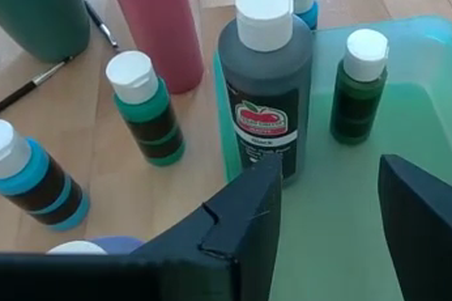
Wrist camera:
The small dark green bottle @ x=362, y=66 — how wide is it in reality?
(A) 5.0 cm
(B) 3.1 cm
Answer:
(B) 3.1 cm
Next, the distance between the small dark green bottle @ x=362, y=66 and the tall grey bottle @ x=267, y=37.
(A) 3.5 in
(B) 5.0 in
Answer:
(A) 3.5 in
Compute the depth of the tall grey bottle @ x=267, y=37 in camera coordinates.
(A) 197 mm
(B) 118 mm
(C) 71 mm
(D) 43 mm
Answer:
(A) 197 mm
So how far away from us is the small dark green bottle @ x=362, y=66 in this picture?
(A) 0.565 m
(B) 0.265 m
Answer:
(B) 0.265 m
